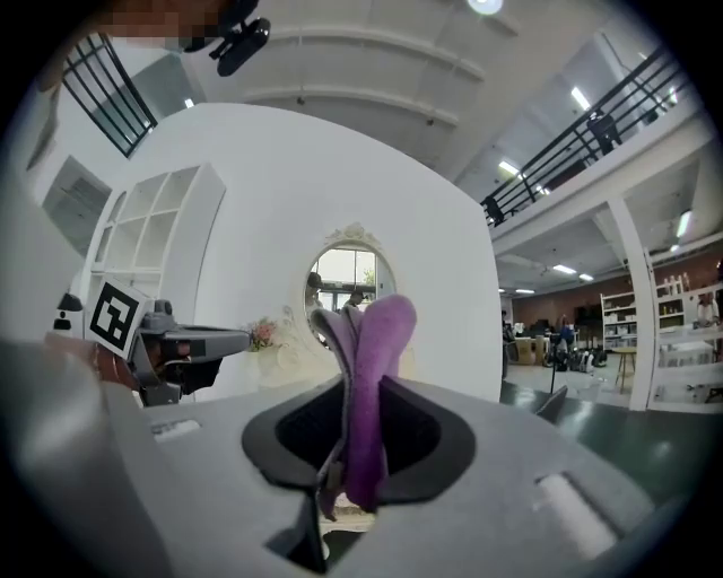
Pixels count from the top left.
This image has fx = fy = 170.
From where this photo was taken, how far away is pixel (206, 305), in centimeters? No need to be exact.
It's roughly 72 cm from the lens.
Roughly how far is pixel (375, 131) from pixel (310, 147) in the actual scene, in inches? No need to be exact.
157 in
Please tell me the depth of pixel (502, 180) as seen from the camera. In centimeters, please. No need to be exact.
The depth is 361 cm.
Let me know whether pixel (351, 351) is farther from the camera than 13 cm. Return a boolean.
false
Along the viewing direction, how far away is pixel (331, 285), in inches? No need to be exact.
Close to 35 in.
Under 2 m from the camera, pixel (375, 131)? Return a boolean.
false
